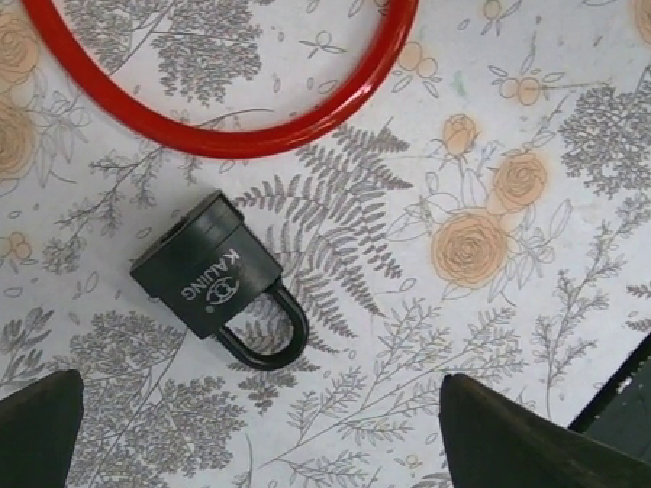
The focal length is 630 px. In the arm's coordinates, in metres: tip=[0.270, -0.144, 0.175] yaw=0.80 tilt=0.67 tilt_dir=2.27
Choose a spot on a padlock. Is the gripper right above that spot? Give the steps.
Padlock: pixel (209, 268)
Going straight down, the gripper lands at: (239, 280)
Gap right in the picture ≈ -0.013 m
Gap up in the picture ≈ 0.005 m
Picture right, in the arm's axes = (cos(yaw), sin(yaw)) = (cos(0.80), sin(0.80)) = (0.697, 0.717)
Picture up, in the arm's axes = (-sin(yaw), cos(yaw)) = (-0.717, 0.697)
Move = gap right * picture right + gap up * picture up = -0.013 * (0.697, 0.717) + 0.005 * (-0.717, 0.697) = (-0.013, -0.006) m
New position = tip + move = (0.270, -0.144) + (-0.013, -0.006) = (0.257, -0.150) m
Length of the move = sqrt((-0.013)^2 + (-0.006)^2) = 0.014 m
Lined up (within 0.02 m)? 0.014 < 0.02, so yes
